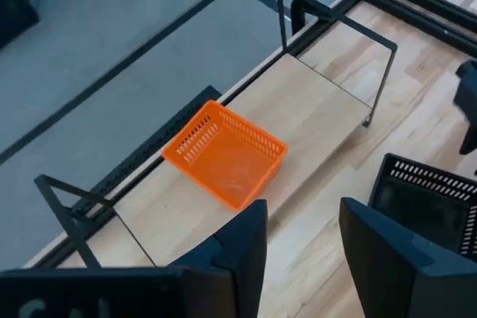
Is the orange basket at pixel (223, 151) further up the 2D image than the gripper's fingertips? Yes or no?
Yes.
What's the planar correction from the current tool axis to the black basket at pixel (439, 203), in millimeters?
240 millimeters to the right; 154 millimeters down.
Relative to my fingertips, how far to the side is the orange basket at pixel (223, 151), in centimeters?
10.0 centimeters to the left.
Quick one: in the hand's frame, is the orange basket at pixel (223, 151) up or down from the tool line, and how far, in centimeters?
9.3 centimeters down.
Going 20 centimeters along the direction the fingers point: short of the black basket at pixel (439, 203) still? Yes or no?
Yes.
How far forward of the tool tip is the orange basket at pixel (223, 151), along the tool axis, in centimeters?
About 36.4 centimeters.
